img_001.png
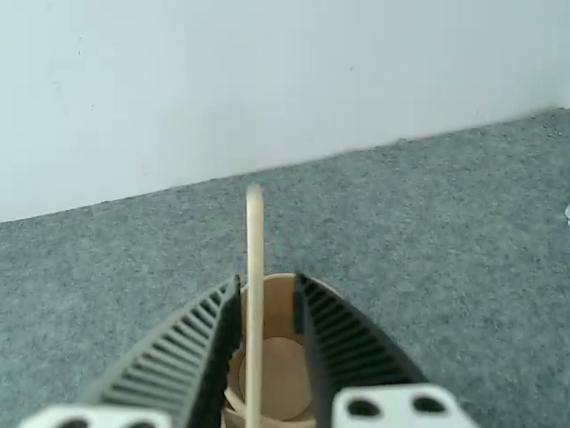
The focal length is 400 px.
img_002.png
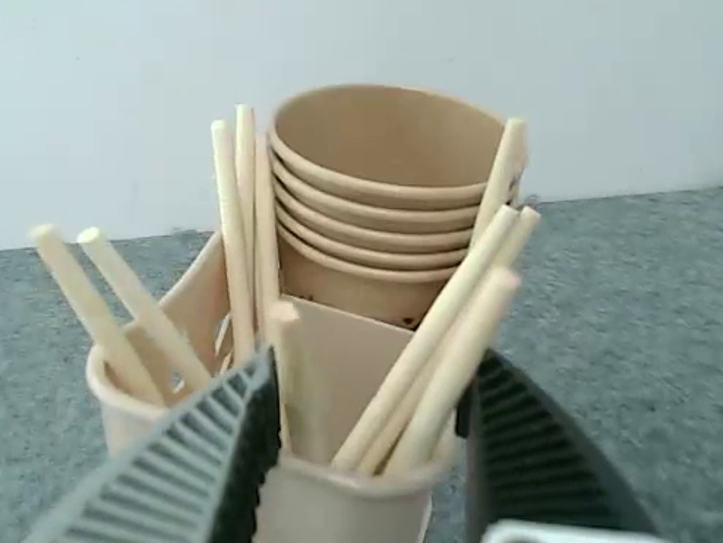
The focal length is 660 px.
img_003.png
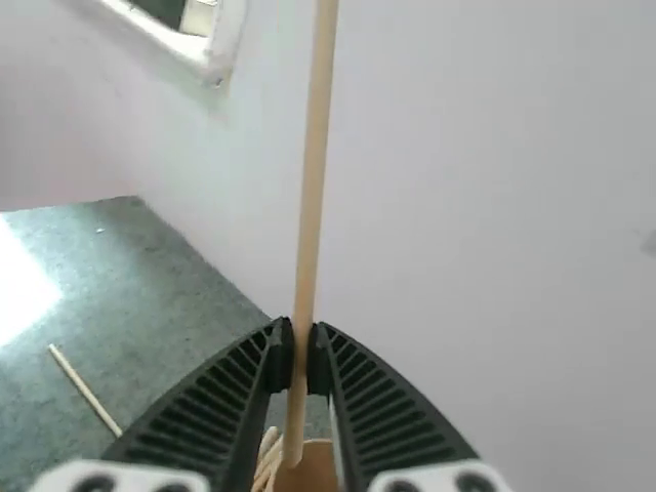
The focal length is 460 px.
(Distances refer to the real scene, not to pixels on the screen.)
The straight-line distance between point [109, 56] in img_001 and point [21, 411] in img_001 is 309 millimetres.
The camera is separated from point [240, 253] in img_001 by 416 millimetres.
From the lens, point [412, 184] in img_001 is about 487 millimetres away.
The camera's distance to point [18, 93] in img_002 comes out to 427 millimetres.
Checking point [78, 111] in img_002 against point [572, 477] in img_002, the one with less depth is point [572, 477] in img_002.
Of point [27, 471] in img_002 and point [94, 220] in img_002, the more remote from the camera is point [94, 220] in img_002.
